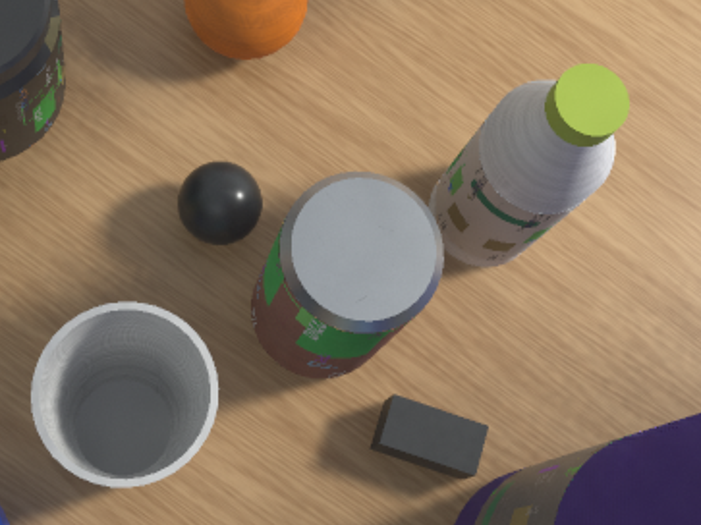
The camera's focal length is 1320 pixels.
Measure the straight-line distance from the block near [429, 437] to the cup near [124, 394]. A rough figure will do.
=> 0.14m.
So how far is pixel [323, 278] from pixel [190, 441]? A rough figure will do.
=> 0.08m.
Find the distance between pixel [29, 53] and the camera. A rough figure will do.
=> 0.54m.
Could you estimate how far the block near [429, 437] is from the camera? A rough figure will do.
=> 0.61m.
Estimate the true distance between pixel [49, 18] and pixel [566, 107]. A rough figure will do.
=> 0.22m.
